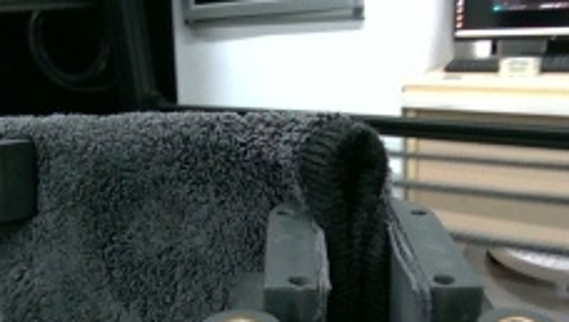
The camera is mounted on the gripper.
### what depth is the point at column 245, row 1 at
approx. 1691 millimetres

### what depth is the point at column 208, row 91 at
approx. 1859 millimetres

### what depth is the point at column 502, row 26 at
approx. 1706 millimetres

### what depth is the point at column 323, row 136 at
approx. 93 millimetres

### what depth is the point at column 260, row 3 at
approx. 1657 millimetres

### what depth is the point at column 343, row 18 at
approx. 1536 millimetres

